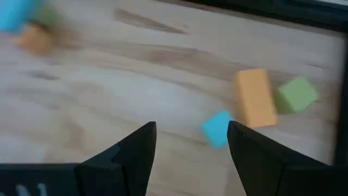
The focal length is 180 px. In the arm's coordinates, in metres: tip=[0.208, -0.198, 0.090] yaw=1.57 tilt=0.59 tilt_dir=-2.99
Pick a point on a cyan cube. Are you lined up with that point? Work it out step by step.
Cyan cube: at (218, 129)
Where the gripper would land: (194, 134)
Offset right in the picture ≈ 0.025 m
Offset up in the picture ≈ 0.004 m
Picture right, in the arm's axes = (cos(yaw), sin(yaw)) = (cos(1.57), sin(1.57)) = (0.001, 1.000)
Picture up, in the arm's axes = (-sin(yaw), cos(yaw)) = (-1.000, 0.001)
Move = offset right × picture right + offset up × picture up = 0.025 × (0.001, 1.000) + 0.004 × (-1.000, 0.001) = (-0.004, 0.025) m
New position = tip + move = (0.208, -0.198) + (-0.004, 0.025) = (0.204, -0.173) m
Distance to move = √((-0.004)² + 0.025²) = 0.025 m
Lined up (within 0.02 m)? 0.025 ≥ 0.02, so no
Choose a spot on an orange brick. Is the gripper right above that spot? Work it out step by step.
Orange brick: at (254, 98)
Where the gripper would land: (194, 134)
Offset right in the picture ≈ 0.064 m
Offset up in the picture ≈ 0.036 m
Picture right, in the arm's axes = (cos(yaw), sin(yaw)) = (cos(1.57), sin(1.57)) = (0.001, 1.000)
Picture up, in the arm's axes = (-sin(yaw), cos(yaw)) = (-1.000, 0.001)
Move = offset right × picture right + offset up × picture up = 0.064 × (0.001, 1.000) + 0.036 × (-1.000, 0.001) = (-0.036, 0.064) m
New position = tip + move = (0.208, -0.198) + (-0.036, 0.064) = (0.172, -0.134) m
Distance to move = √((-0.036)² + 0.064²) = 0.073 m
Lined up (within 0.02 m)? 0.073 ≥ 0.02, so no
